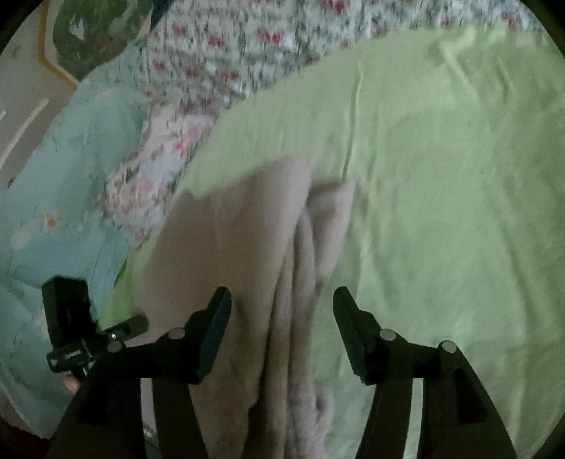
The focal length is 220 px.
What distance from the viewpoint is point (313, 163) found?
0.726 ft

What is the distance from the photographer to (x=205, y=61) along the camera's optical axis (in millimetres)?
382

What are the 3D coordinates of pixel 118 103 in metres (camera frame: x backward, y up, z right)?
(-0.450, 0.385, -0.493)

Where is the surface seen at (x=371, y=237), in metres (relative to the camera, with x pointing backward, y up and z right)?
(-0.161, -0.006, 0.069)

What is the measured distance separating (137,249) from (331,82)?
1.904 feet

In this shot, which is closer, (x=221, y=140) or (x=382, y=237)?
(x=382, y=237)

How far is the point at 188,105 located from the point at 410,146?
597mm

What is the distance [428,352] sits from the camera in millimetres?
67

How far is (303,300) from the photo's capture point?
0.447 feet

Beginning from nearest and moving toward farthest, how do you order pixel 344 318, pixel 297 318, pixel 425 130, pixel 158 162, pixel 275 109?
pixel 344 318, pixel 297 318, pixel 425 130, pixel 275 109, pixel 158 162

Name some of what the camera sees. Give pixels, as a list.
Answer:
- pale turquoise flowered blanket (55, 197)

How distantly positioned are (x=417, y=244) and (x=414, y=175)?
0.200ft

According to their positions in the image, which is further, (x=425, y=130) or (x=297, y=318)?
(x=425, y=130)

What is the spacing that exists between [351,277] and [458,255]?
0.082 m

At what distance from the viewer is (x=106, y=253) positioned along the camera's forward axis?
1.563 ft

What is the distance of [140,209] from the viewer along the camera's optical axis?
0.506 meters

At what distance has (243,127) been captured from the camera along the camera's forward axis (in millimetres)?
363

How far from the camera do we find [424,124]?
165mm
